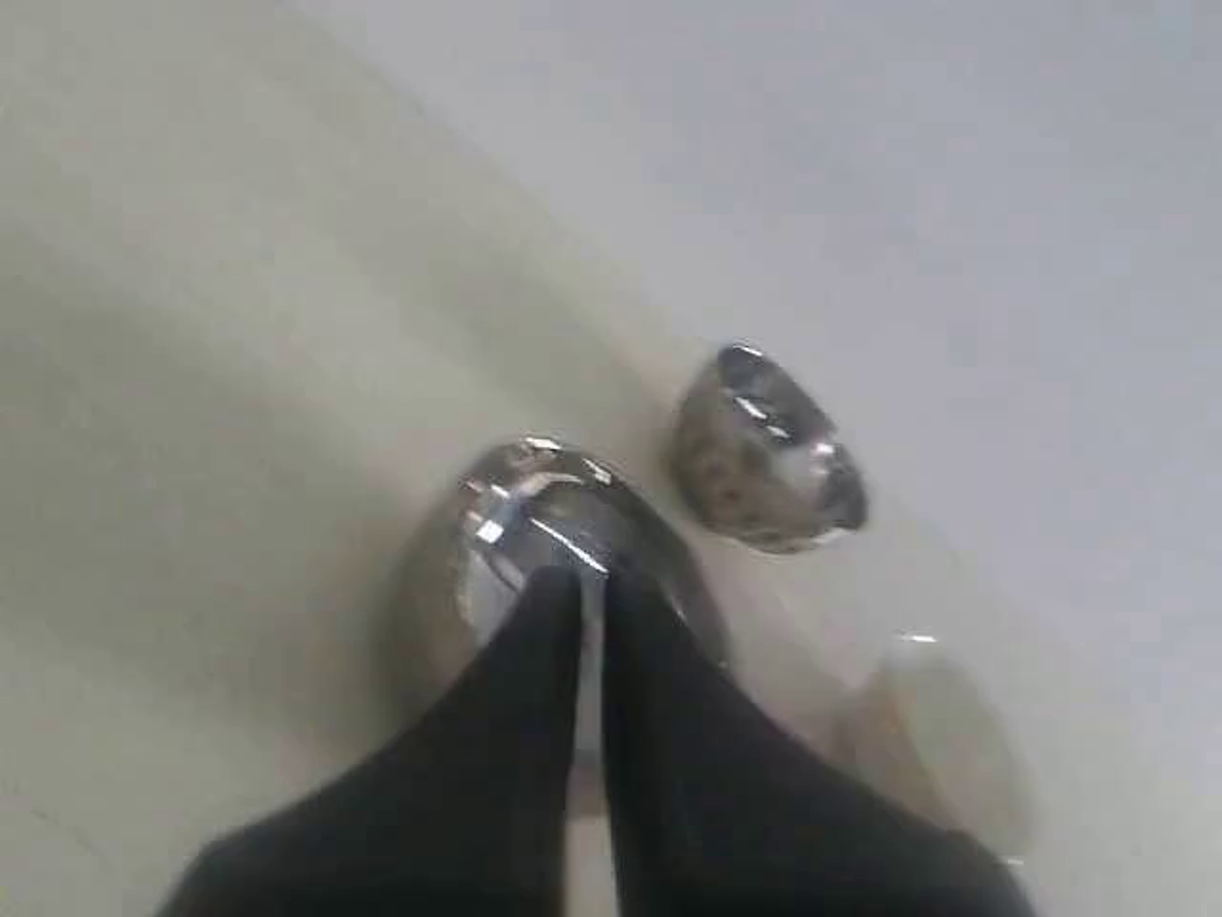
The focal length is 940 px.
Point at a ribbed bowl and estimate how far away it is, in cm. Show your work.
Location: (764, 465)
Edges: (703, 371), (812, 548)
Apparent span = √((812 − 703)² + (548 − 371)²) = 208 px
True span ≈ 11.9 cm
Depth = focal length × true span / apparent span = 940 × 11.9 / 208 = 53.8 cm
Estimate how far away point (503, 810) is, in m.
0.060
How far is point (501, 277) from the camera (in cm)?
55.3
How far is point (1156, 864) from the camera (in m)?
0.705
